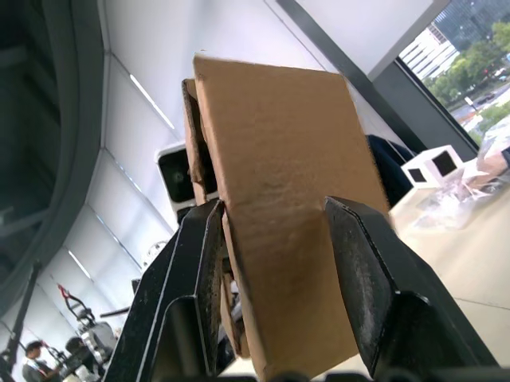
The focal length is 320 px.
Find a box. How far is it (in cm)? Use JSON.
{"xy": [279, 129], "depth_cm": 10.9}
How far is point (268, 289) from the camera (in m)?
0.09
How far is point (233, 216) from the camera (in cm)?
9.5
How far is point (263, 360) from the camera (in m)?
0.09
